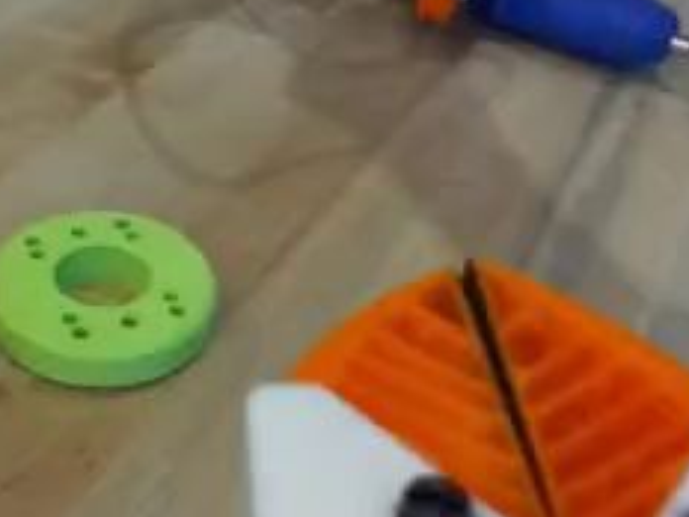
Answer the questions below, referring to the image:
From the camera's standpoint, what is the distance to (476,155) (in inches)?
22.07

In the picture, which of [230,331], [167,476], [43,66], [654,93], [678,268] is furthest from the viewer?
[654,93]

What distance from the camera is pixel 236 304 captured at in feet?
1.436

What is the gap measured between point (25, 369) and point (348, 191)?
191mm

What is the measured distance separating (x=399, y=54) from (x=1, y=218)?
27.7 centimetres

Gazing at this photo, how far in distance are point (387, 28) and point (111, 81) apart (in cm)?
18.7

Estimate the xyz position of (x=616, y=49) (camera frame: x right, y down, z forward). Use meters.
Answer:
(0.152, -0.119, 0.642)

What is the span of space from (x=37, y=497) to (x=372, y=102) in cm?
31.7

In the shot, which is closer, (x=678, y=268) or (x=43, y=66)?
(x=678, y=268)

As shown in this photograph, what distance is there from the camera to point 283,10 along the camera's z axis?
66.5cm

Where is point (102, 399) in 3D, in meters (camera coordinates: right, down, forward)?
(-0.087, 0.051, 0.382)

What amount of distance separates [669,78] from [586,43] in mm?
57

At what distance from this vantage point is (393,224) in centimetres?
50.1

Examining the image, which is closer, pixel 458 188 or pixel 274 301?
pixel 274 301

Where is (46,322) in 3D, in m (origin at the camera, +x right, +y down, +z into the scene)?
(-0.109, 0.023, 0.383)

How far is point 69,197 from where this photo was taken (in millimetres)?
476

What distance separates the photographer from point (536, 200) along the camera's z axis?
53.6 centimetres

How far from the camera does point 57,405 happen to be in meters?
0.376

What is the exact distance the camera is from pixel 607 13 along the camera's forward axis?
637 mm

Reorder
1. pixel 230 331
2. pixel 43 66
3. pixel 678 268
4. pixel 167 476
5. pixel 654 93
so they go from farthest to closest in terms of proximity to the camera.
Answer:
pixel 654 93, pixel 43 66, pixel 678 268, pixel 230 331, pixel 167 476

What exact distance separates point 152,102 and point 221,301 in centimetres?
16.0

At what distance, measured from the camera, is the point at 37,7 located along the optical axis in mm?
620

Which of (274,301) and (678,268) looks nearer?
(274,301)
